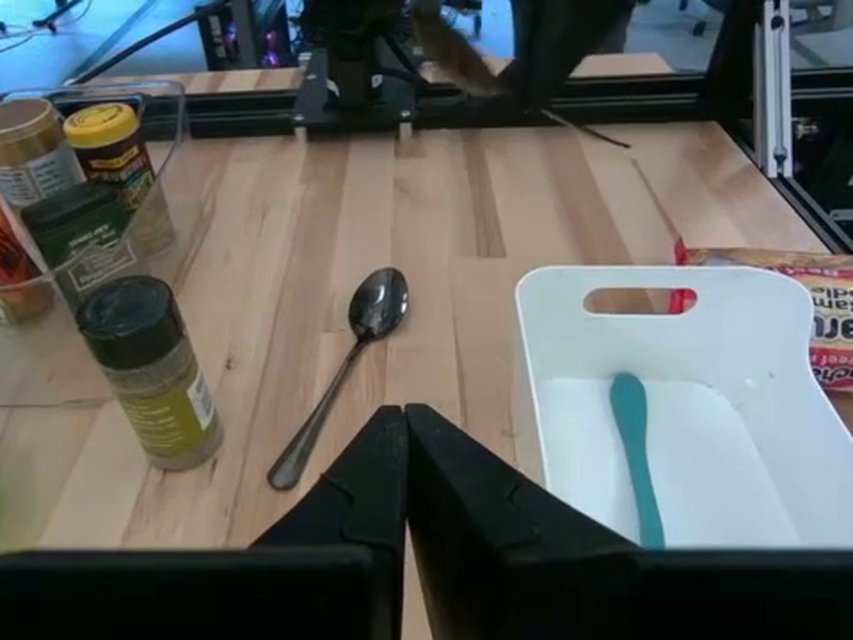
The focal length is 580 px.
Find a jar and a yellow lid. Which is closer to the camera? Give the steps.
Jar: at (130, 322), depth ≈ 25.8 cm
Yellow lid: at (102, 123), depth ≈ 39.1 cm
Compare the depths: 25.8 < 39.1
Answer: jar
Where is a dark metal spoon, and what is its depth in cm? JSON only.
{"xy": [379, 303], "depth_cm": 38.3}
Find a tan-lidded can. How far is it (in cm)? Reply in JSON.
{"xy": [36, 168], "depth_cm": 40.5}
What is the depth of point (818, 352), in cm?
31.1
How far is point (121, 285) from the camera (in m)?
0.277
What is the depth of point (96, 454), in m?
0.331
